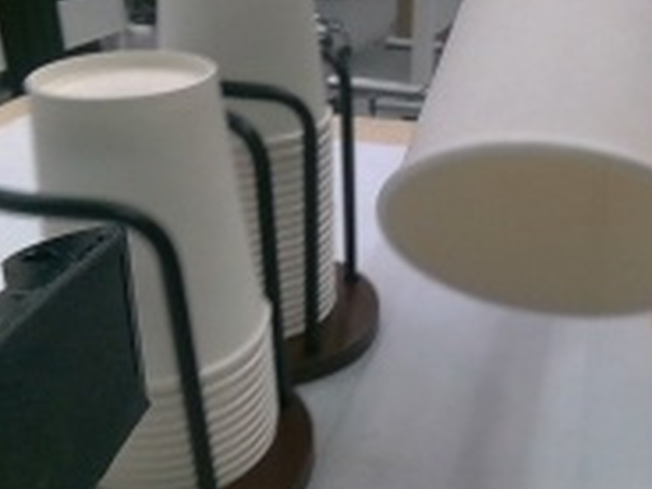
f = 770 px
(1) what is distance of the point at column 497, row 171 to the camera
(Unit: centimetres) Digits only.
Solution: 12.5
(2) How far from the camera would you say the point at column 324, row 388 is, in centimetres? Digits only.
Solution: 34.0
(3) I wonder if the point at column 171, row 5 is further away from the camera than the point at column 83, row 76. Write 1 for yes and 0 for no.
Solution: 1
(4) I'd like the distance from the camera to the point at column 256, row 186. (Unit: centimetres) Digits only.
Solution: 27.4
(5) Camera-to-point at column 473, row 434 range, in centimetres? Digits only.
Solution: 31.1
